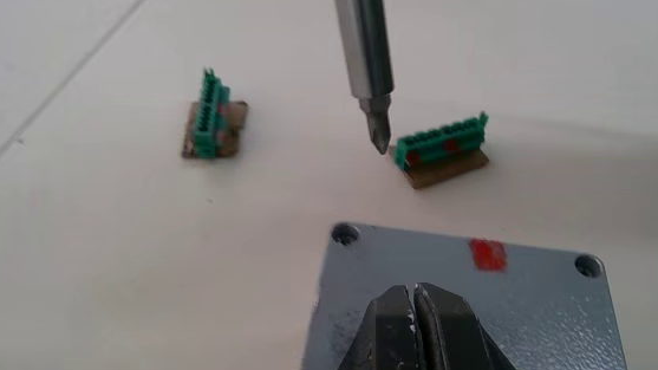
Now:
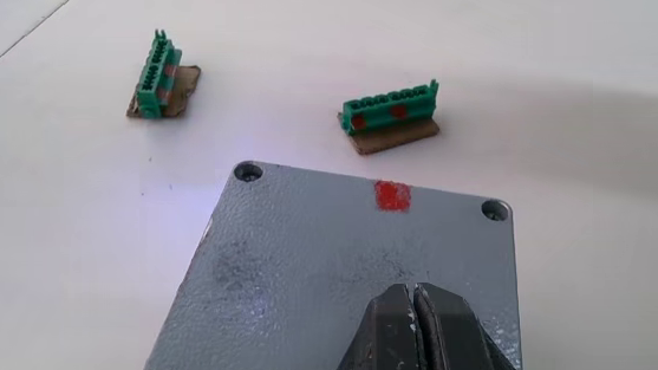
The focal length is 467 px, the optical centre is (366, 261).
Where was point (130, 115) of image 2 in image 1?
[185, 155]
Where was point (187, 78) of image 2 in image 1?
[236, 115]
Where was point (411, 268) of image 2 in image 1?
[519, 332]
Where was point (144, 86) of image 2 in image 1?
[200, 128]
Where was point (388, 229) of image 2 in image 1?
[490, 292]
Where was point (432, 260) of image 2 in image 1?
[541, 325]
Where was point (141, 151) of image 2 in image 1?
[200, 194]
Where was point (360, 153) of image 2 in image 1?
[415, 187]
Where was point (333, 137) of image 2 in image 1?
[388, 173]
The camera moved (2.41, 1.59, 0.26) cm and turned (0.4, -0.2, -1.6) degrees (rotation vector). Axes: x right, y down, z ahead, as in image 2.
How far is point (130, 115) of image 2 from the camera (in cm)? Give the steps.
In image 1: (185, 155)
Lens distortion: small
Corrected for the turn = (185, 155) rotated by (-0.4, 0.2, 1.6) degrees = (190, 154)
Parallax in x = 190 - 130 = 60 px
Pixels from centre = 190 - 366 = -176 px
Depth = (focal length * move right - pixels from centre * move ahead) / parallax = (467 * 2.41 - (-176) * 0.26) / 60 = (1125.47 - (-45.76)) / 60 = 1171.23 / 60 = 19.5 cm
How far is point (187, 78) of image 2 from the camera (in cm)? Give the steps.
In image 1: (236, 115)
Lens distortion: small
Corrected for the turn = (236, 115) rotated by (-0.4, 0.2, 1.6) degrees = (242, 115)
Parallax in x = 242 - 187 = 55 px
Pixels from centre = 242 - 366 = -124 px
Depth = (focal length * move right - pixels from centre * move ahead) / parallax = (467 * 2.41 - (-124) * 0.26) / 55 = (1125.47 - (-32.24)) / 55 = 1157.71 / 55 = 21.0 cm
